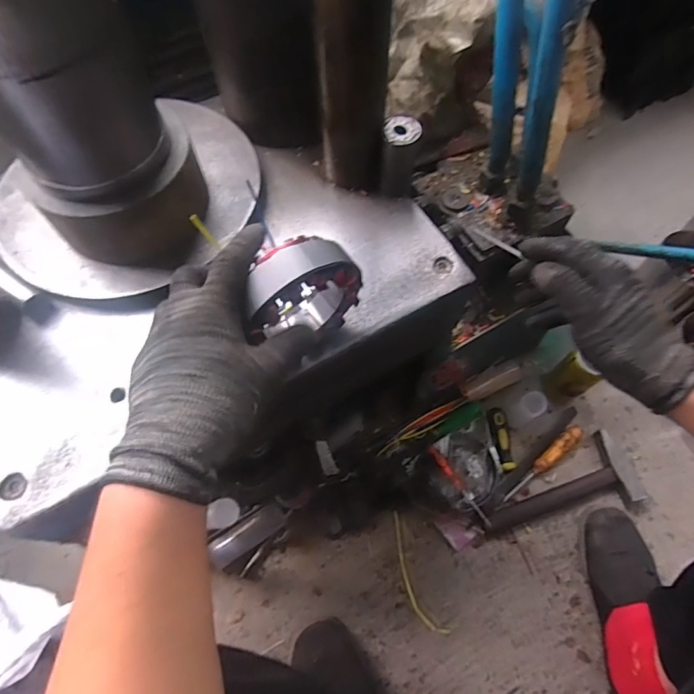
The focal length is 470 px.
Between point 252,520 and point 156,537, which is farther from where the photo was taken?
point 252,520

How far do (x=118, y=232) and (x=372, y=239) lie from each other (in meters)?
0.24

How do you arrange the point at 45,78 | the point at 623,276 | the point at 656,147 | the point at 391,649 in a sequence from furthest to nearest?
the point at 656,147 → the point at 391,649 → the point at 623,276 → the point at 45,78

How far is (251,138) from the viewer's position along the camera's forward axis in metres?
0.54

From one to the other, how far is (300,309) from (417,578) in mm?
521

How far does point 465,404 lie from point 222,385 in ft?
2.05

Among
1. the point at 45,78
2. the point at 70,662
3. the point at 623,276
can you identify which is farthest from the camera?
the point at 623,276

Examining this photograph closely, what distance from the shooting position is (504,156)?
1.853 feet

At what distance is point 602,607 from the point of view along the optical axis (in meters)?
0.70

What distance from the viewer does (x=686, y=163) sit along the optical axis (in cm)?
111.4

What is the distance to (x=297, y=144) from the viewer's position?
0.54 m

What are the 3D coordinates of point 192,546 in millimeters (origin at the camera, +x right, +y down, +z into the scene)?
(-86, 112, 268)

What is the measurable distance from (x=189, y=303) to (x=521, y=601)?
69.6 centimetres

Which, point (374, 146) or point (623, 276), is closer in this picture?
point (623, 276)

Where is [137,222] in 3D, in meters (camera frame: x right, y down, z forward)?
(-0.182, -0.108, 0.411)

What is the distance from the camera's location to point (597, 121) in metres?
1.13

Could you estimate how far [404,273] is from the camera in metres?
0.47

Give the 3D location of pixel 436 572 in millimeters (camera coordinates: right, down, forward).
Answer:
(142, 354, 745)

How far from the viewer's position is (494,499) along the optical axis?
2.551 ft

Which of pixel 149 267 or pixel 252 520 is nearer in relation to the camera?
pixel 149 267

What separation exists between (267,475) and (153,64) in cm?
59.9

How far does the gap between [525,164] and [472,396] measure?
417mm

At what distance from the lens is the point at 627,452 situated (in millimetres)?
809
